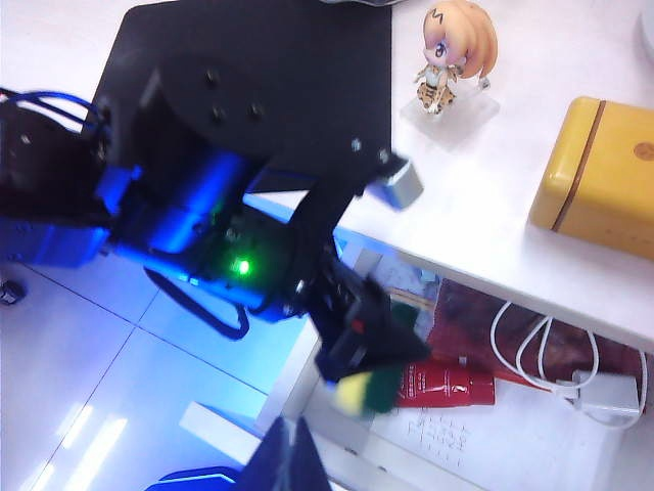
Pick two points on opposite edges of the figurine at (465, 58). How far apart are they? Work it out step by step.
Physical size ~ 5.2 cm
Endpoints: (423, 53), (494, 63)
Apparent size = sqrt((494 - 423)**2 + (63 - 53)**2) = 72 px
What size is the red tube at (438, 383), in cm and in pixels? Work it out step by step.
Physical size ~ 8.4 cm
Endpoints: (402, 383), (493, 383)
Apparent size = 493 - 402 = 91 px
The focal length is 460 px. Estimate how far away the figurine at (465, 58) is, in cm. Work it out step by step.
Depth = focal length * physical size / apparent size = 460 * 5.2 / 72 = 33.2 cm
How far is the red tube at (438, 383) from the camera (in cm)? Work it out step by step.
Depth = focal length * physical size / apparent size = 460 * 8.4 / 91 = 42.5 cm
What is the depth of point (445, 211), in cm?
36.6
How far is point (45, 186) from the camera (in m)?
0.199
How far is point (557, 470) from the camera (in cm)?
42.0
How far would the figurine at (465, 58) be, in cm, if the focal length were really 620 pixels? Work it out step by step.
Depth = focal length * physical size / apparent size = 620 * 5.2 / 72 = 44.8 cm
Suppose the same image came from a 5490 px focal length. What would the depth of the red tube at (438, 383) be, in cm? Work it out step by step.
Depth = focal length * physical size / apparent size = 5490 * 8.4 / 91 = 506.8 cm
